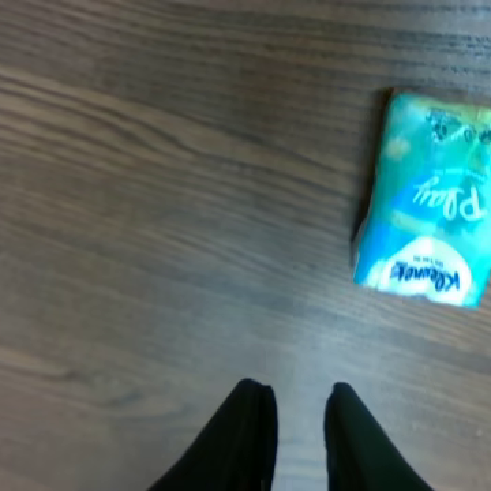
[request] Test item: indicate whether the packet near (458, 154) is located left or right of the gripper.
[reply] In this image, the packet near (458, 154) sits on the gripper's right.
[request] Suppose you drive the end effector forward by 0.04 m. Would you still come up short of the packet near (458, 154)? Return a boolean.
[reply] True
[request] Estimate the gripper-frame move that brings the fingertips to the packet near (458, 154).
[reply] The fingertips will meet the packet near (458, 154) after a gripper-frame move of 0.055 m to the right, 0.035 m up and 0.075 m forward.
